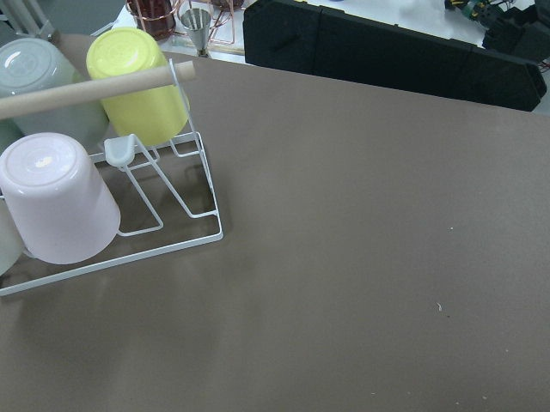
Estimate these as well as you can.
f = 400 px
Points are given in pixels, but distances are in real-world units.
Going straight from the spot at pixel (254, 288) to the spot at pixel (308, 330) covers 65 mm.
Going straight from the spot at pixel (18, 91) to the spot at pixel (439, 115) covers 432 mm.
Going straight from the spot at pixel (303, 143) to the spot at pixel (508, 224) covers 237 mm.
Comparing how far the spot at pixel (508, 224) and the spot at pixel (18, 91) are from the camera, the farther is the spot at pixel (508, 224).
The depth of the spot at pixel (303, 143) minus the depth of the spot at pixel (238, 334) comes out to 90 mm.
